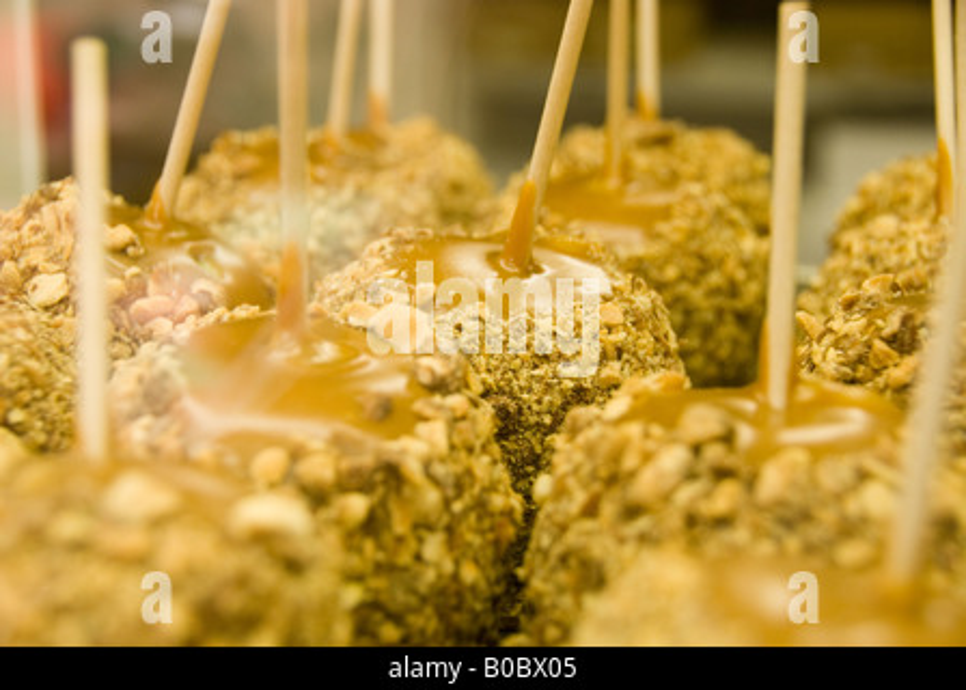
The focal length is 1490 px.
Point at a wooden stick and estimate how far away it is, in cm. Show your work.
Position in the image: (93, 242)
Edge pixels: (89, 39), (98, 462)
Size in the image = √((98 − 89)² + (462 − 39)²) = 423 px
True size ≈ 8.5 cm
Distance from the camera = focal length × true size / size in the image = 1490 × 8.5 / 423 = 29.9 cm
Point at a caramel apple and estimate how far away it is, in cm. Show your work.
Position in the image: (714, 486)
Edge pixels: (537, 520), (956, 473)
Size in the image = √((956 − 537)² + (520 − 473)²) = 422 px
True size ≈ 8.8 cm
Distance from the camera = focal length × true size / size in the image = 1490 × 8.8 / 422 = 31.1 cm
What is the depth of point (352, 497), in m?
0.31
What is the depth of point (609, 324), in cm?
40.1
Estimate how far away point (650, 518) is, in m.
0.31
